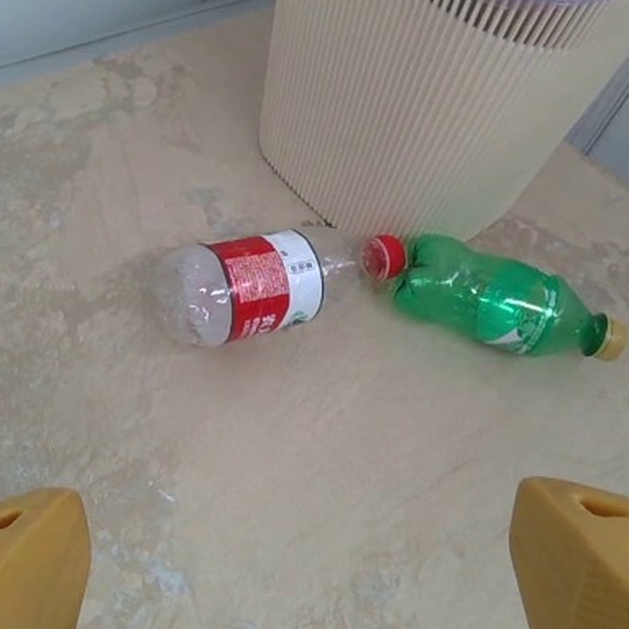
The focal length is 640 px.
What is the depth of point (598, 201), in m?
0.611
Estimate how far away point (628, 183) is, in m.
0.709
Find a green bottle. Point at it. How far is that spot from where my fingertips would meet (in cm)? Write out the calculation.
Where the fingertips would meet: at (294, 510), depth ~ 9.4 cm
Green bottle: at (519, 309), depth ~ 42.5 cm
Forward = object depth - fingertip depth = 42.5 - 9.4 = 33.1 cm
Right of the fingertips ~ 15.3 cm
Down from the fingertips ~ -1.2 cm
Distance = sqrt(forward**2 + right**2 + down**2) = sqrt(33.1**2 + 15.3**2 + (-1.2)**2) = 36.5 cm
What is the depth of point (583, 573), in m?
0.072
